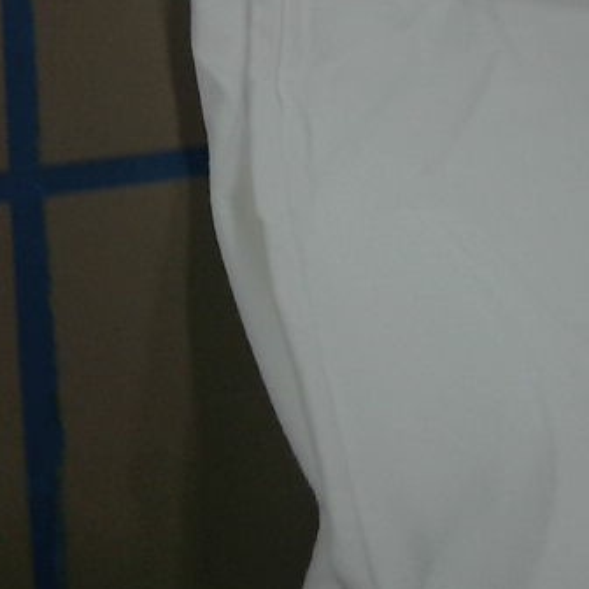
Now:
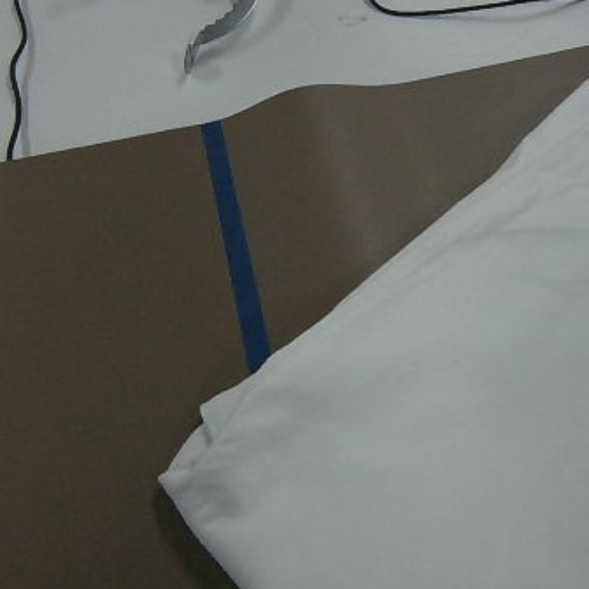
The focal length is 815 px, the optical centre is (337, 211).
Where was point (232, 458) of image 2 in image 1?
out of view
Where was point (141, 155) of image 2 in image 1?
out of view
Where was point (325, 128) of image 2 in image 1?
out of view
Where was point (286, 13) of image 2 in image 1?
out of view
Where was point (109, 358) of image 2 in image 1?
out of view
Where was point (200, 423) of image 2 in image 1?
out of view
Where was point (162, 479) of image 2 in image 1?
out of view
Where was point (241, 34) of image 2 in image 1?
out of view
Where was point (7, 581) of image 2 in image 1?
out of view
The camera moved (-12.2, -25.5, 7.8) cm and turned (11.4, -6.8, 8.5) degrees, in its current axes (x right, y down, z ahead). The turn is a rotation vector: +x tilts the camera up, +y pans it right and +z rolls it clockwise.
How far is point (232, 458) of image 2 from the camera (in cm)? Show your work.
Match in image 1: out of view, so can't triangulate
Depth by eye ≈ 30.5 cm
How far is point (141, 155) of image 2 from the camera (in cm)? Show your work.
Match in image 1: out of view, so can't triangulate
Depth by eye ≈ 39.7 cm
